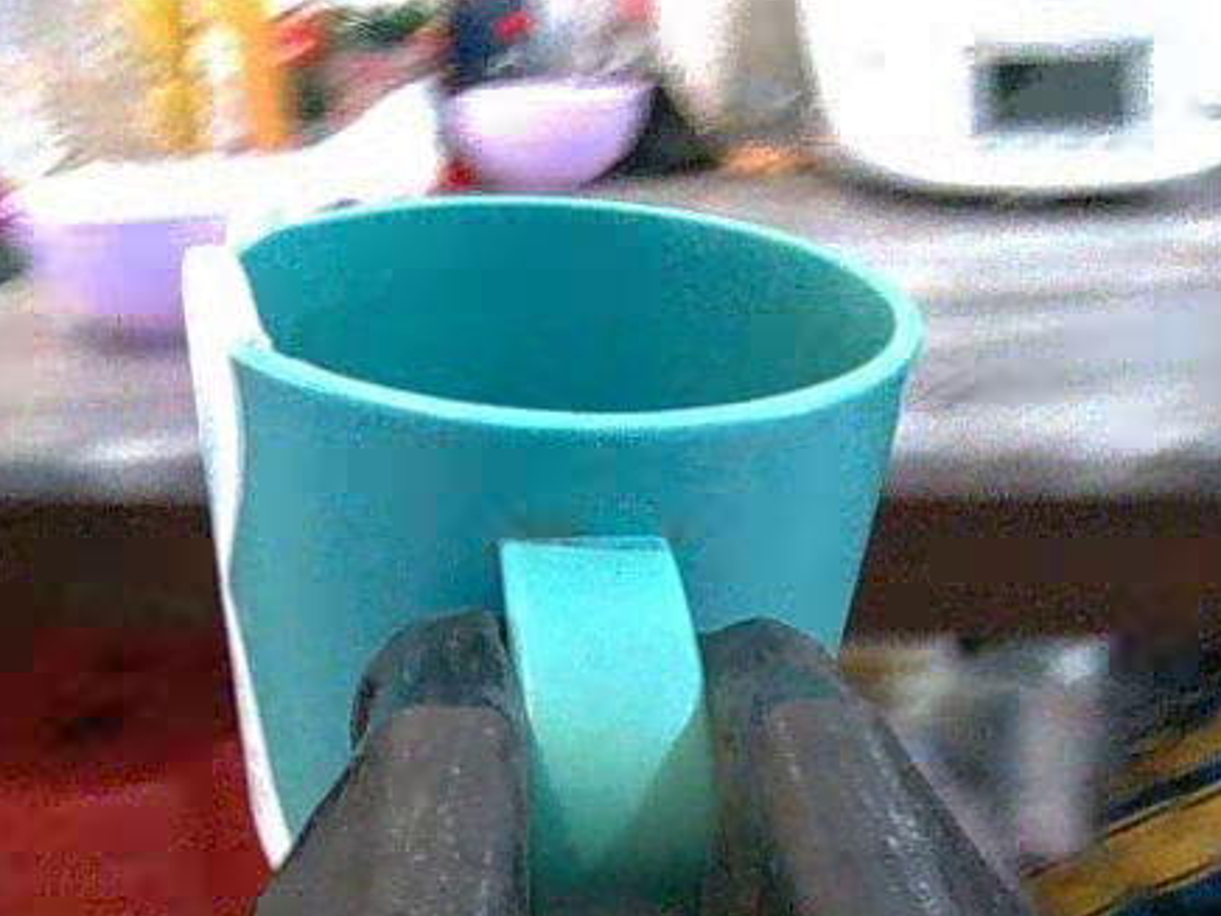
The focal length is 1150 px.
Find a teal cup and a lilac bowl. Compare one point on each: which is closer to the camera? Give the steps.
Teal cup: at (597, 424), depth ≈ 9.5 cm
Lilac bowl: at (527, 135), depth ≈ 82.2 cm
Depths: 9.5 < 82.2
Closer to the camera: teal cup
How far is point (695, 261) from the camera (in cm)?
15.3
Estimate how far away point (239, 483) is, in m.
0.12
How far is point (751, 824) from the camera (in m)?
0.07
